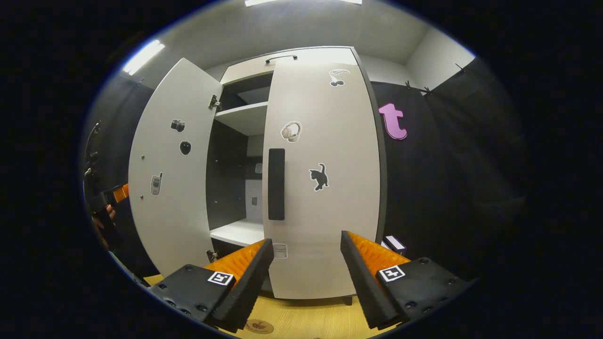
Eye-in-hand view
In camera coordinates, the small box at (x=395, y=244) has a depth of 0.39m.
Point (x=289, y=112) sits 0.32m from the camera.
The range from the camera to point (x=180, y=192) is 0.34m.
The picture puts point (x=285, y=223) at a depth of 0.29m.
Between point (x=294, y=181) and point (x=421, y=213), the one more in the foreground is point (x=294, y=181).
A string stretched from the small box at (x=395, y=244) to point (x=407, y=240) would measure 0.43m.
